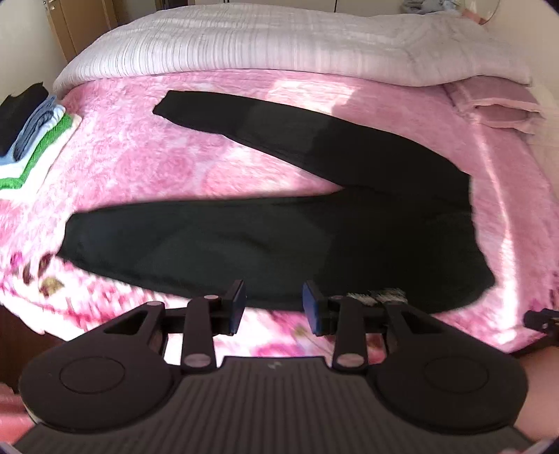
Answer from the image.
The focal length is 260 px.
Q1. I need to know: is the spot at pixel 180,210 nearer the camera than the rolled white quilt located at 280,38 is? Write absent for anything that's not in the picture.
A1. yes

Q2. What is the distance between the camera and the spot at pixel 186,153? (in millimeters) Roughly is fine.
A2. around 557 millimeters

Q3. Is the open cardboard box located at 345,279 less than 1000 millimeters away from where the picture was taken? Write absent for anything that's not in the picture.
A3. absent

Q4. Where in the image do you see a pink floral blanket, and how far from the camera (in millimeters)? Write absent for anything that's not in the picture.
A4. 147,164, 537 millimeters

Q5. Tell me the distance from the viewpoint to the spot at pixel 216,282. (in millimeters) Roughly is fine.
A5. around 405 millimeters

